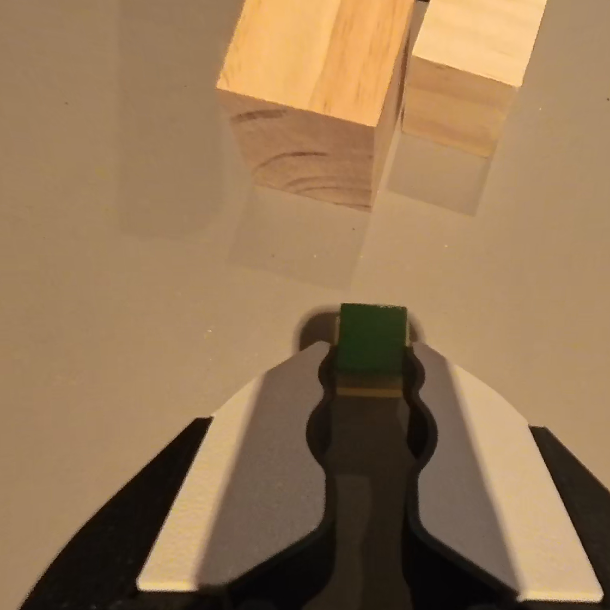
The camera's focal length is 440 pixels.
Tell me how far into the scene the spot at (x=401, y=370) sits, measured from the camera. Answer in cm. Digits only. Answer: 12.2
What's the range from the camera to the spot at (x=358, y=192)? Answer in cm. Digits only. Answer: 17.7
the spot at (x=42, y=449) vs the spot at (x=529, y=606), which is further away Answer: spot at (x=42, y=449)
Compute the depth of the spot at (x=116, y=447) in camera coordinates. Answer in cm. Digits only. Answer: 17.2
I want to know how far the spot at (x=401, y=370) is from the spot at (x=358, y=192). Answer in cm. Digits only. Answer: 8.2
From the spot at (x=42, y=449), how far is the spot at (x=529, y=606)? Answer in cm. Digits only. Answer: 17.9
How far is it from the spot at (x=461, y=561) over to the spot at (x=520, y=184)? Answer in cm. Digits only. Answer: 16.9
